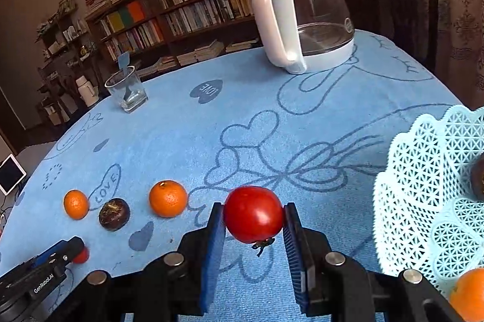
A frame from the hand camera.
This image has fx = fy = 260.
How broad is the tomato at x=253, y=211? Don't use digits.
one inch
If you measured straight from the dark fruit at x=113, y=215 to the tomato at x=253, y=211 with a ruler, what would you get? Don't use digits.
eight inches
